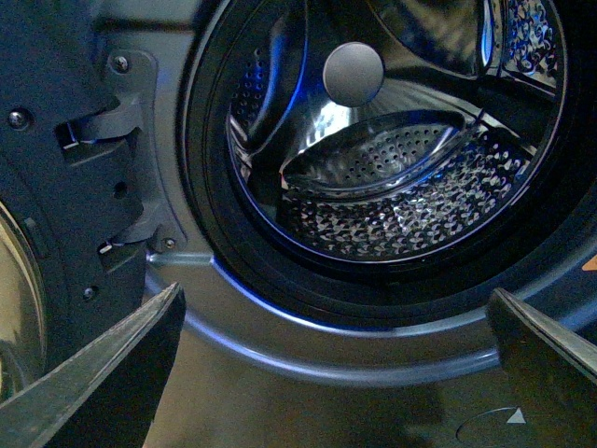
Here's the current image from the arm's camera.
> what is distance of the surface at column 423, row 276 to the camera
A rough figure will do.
About 16 inches.
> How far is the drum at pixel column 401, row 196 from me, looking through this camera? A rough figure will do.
Around 29 inches.
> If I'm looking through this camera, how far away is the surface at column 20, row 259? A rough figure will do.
7 inches, roughly.
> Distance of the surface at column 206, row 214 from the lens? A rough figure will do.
12 inches or so.
